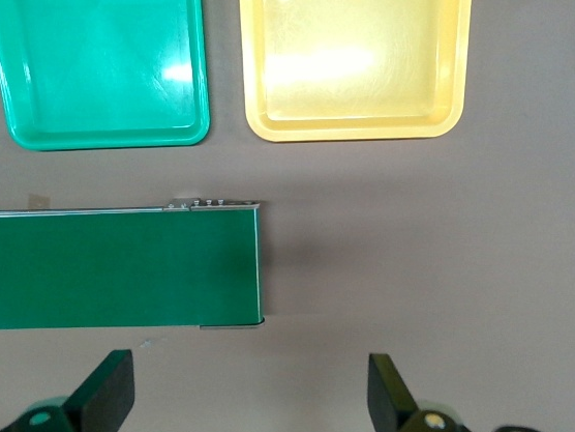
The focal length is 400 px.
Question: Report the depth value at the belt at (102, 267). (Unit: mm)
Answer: 486 millimetres

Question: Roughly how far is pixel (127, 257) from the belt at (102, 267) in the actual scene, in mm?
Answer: 35 millimetres

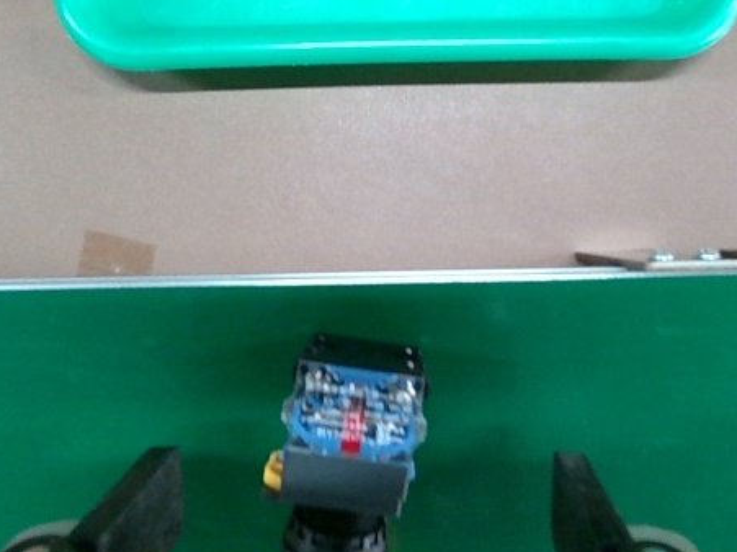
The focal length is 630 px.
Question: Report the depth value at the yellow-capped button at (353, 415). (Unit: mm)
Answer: 151 millimetres

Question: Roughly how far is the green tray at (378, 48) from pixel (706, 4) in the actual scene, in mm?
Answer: 124 millimetres

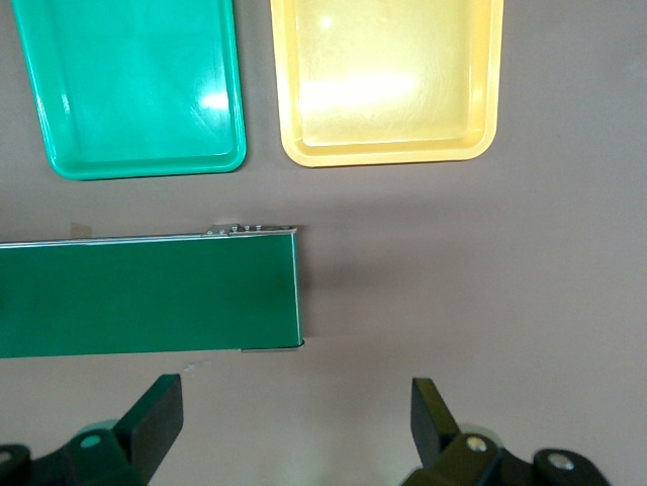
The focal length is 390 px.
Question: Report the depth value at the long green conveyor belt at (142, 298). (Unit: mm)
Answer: 490 millimetres

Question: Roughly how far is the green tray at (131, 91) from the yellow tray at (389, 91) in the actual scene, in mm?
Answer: 328 millimetres

